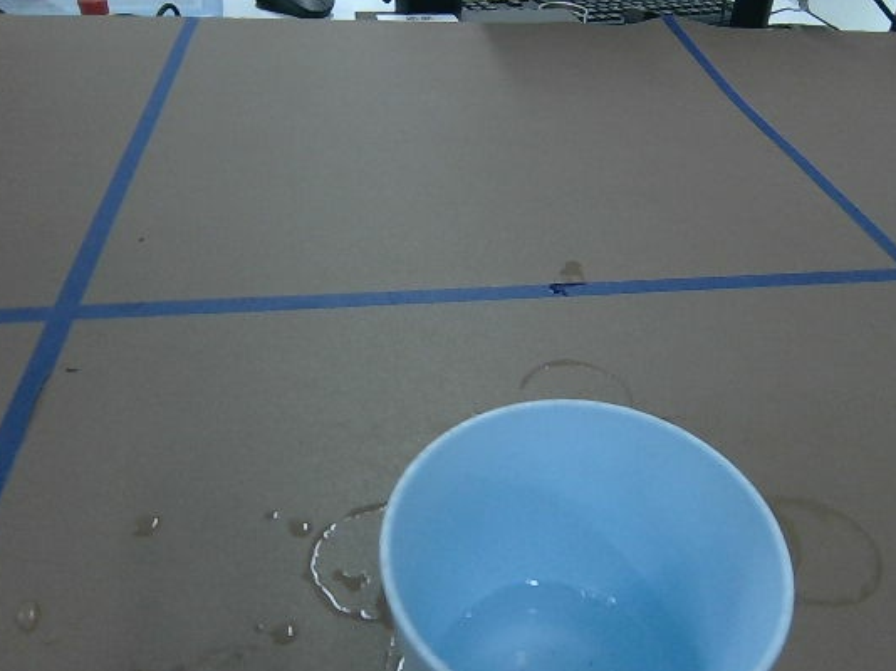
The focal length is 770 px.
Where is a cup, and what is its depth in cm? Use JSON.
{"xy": [588, 571], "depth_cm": 19.8}
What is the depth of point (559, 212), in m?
0.41
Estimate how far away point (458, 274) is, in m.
0.36
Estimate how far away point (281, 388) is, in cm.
29.4
